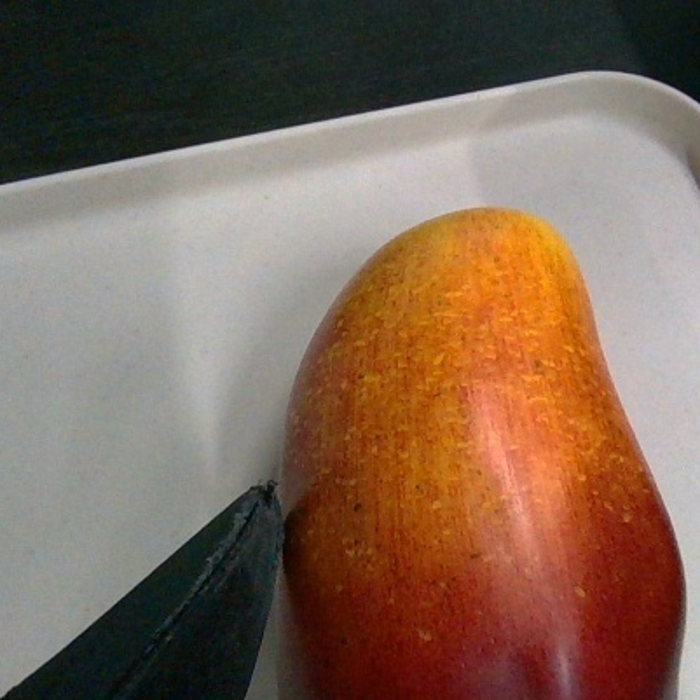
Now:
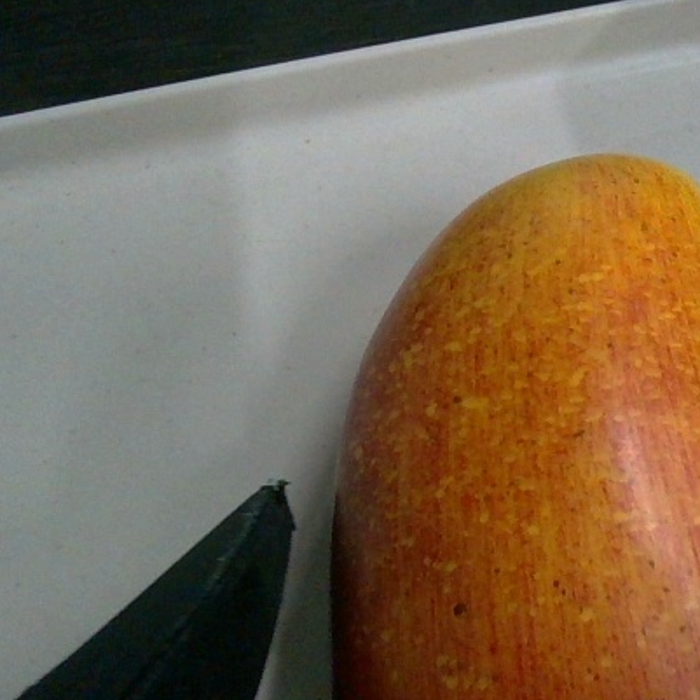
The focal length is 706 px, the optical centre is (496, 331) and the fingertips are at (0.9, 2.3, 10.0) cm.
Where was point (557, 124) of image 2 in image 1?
[469, 179]
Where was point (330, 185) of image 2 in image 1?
[285, 231]
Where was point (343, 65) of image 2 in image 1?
[293, 137]
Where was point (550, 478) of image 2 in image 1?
[417, 423]
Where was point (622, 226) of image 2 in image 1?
[480, 259]
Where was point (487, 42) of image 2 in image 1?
[409, 117]
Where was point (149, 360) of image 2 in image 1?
[137, 373]
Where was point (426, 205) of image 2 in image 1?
[362, 244]
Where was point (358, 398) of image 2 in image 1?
[298, 384]
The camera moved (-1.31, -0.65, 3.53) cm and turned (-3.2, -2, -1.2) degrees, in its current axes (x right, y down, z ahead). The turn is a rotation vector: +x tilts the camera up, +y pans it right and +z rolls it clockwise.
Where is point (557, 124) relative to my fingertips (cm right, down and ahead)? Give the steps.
In image 1: (469, 179)
Lens distortion: small
Without the rotation = (469, 179) rotated by (3.2, 2, 1.2) degrees = (497, 137)
Disparity in x = 497 - 557 = -60 px
Pixels from centre = 497 - 496 = 1 px
Depth = (focal length · move right - pixels from centre · move ahead) / disparity = (706 · (-1.31) - 1 · 3.53) / (-60) = (-924.86 - 3.53) / (-60) = -928.39 / (-60) = 15.5 cm
Right of the camera = (x - centre x) · depth / focal length = (557 - 496) · 15.5 / 706 = 1.3 cm
Down from the camera = (y - centre y) · depth / focal length = (124 - 331) · 15.5 / 706 = -4.5 cm
Offset = (right, down, depth) - fingertips = (1.3, -4.5, 15.5) - (0.9, 2.3, 10.0) = (0.4, -6.8, 5.5) cm
Between the fingers? no
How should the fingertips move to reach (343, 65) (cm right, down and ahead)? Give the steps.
In image 1: (293, 137)
Lens distortion: small
Without the rotation = (293, 137) rotated by (3.2, 2, 1.2) degrees = (321, 92)
Disparity in y = 92 - 65 = 27 px
Pixels from centre = 92 - 331 = -239 px
Depth = (focal length · move down - pixels from centre · move ahead) / disparity = (706 · (-0.65) - (-239) · 3.53) / 27 = (-458.9 - (-843.67)) / 27 = 384.77 / 27 = 14.3 cm
Right of the camera = (x - centre x) · depth / focal length = (343 - 496) · 14.3 / 706 = -3.1 cm
Down from the camera = (y - centre y) · depth / focal length = (65 - 331) · 14.3 / 706 = -5.4 cm
Offset = (right, down, depth) - fingertips = (-3.1, -5.4, 14.3) - (0.9, 2.3, 10.0) = (-4.0, -7.7, 4.3) cm
Between the fingers? no
